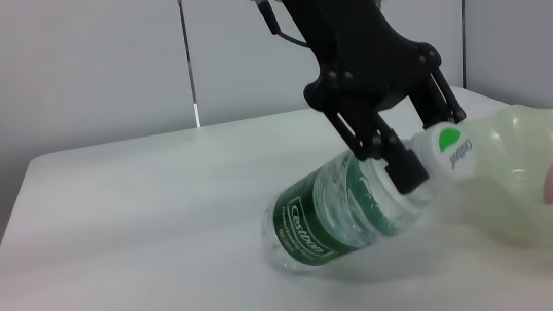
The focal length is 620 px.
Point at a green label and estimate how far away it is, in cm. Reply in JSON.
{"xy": [303, 236], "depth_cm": 40.7}
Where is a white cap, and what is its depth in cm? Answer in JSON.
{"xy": [445, 150], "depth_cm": 32.6}
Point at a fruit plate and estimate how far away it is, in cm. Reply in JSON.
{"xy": [520, 142], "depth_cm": 56.8}
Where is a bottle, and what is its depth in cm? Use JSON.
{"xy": [346, 205], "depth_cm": 36.8}
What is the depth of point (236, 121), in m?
0.861
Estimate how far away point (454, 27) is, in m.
0.919
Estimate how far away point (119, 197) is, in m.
0.628
